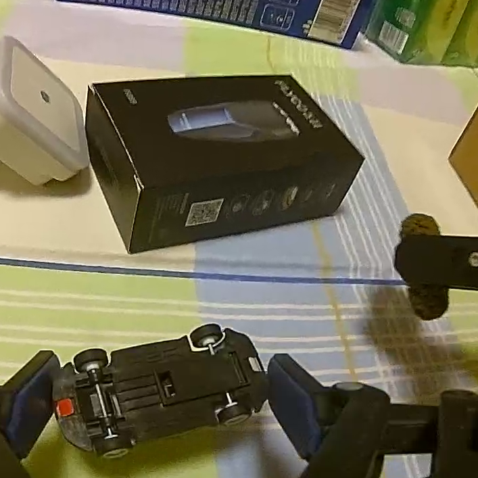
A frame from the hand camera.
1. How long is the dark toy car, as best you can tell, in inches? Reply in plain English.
In real life, the dark toy car is about 2.4 in long.
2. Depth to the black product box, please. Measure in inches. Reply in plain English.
The black product box lies at roughly 8.6 in from the camera.
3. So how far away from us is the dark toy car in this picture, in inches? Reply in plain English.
The depth at the dark toy car is 5.4 in.
